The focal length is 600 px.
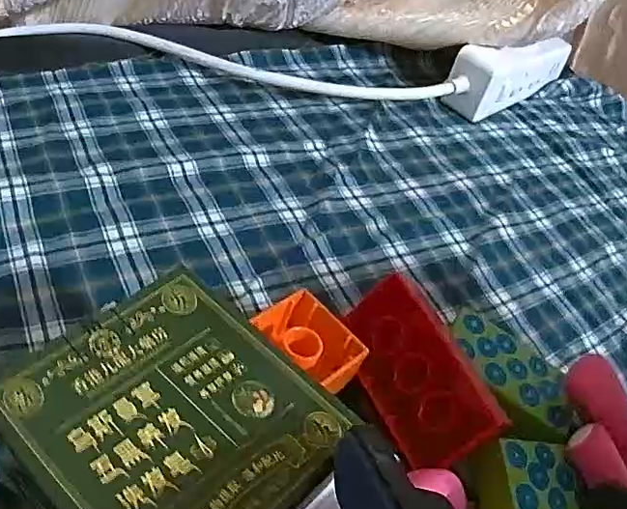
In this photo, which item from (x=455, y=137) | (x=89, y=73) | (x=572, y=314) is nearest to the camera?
(x=572, y=314)

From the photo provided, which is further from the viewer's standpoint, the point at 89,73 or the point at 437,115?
the point at 437,115

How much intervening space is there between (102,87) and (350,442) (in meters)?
0.252

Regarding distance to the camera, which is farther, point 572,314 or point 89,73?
point 89,73

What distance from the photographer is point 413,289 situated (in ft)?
0.656

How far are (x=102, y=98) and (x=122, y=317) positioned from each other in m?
0.190

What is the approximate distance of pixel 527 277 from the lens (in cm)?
28.4

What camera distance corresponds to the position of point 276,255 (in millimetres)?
240

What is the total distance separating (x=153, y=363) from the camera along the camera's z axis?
127 mm

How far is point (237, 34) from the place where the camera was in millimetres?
362

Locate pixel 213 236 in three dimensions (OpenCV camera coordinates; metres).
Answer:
(-0.040, -0.007, 0.238)

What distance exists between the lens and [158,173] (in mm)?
255

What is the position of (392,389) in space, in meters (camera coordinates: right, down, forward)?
(0.027, 0.043, 0.190)

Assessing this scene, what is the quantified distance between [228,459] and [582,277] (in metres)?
0.248

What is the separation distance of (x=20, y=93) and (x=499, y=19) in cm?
30.6

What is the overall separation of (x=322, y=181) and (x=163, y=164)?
0.076m

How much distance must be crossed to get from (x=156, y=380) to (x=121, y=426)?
14mm

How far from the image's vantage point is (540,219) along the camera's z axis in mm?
327

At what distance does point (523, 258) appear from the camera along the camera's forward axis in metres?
0.294

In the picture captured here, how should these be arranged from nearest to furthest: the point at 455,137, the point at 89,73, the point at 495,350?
the point at 495,350 < the point at 89,73 < the point at 455,137

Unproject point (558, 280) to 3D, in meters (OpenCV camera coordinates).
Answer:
(0.129, 0.012, 0.291)

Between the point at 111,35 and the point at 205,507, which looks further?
the point at 111,35

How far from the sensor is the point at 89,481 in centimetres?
10.6
